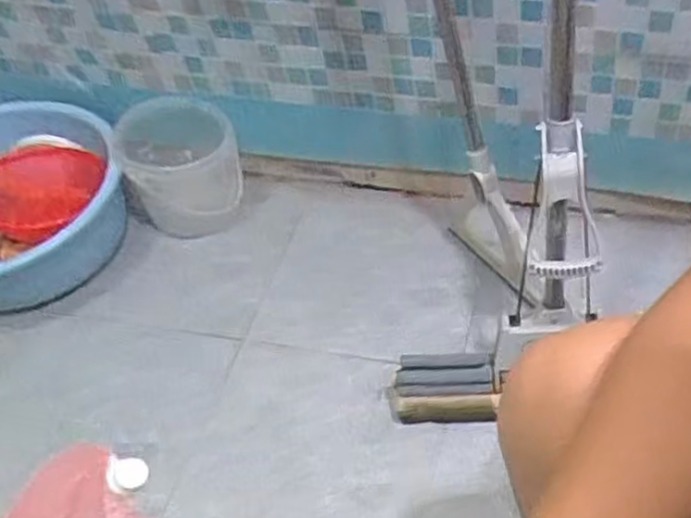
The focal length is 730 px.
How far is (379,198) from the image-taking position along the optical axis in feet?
3.89

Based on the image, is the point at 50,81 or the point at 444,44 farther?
the point at 50,81

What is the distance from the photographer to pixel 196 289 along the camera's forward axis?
3.783ft

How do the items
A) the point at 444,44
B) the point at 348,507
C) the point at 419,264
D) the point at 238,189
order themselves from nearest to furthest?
1. the point at 348,507
2. the point at 444,44
3. the point at 419,264
4. the point at 238,189

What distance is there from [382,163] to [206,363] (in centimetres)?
39.9

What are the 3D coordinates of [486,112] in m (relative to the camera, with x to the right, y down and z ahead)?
(0.200, -0.203, 1.030)

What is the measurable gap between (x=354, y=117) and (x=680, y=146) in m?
0.47

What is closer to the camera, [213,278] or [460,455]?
[460,455]

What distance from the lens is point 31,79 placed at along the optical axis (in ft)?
4.37

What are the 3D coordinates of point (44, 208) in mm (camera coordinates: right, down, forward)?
(-466, -72, 1320)

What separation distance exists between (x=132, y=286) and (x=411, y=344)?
451 millimetres

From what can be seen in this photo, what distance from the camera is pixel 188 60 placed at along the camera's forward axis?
1173 millimetres

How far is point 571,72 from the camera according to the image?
930 millimetres

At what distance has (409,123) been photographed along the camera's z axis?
3.585 feet

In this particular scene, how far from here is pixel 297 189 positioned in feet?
4.06

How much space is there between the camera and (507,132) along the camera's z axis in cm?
104.3

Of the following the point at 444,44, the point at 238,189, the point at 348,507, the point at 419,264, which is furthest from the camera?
the point at 238,189

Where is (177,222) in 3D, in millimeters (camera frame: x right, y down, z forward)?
(-248, -50, 1225)

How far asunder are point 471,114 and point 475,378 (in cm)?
38.8

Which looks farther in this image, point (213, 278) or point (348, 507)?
point (213, 278)

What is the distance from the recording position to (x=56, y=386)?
1070mm

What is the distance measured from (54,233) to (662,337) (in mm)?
1009

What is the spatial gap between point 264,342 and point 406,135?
14.35 inches
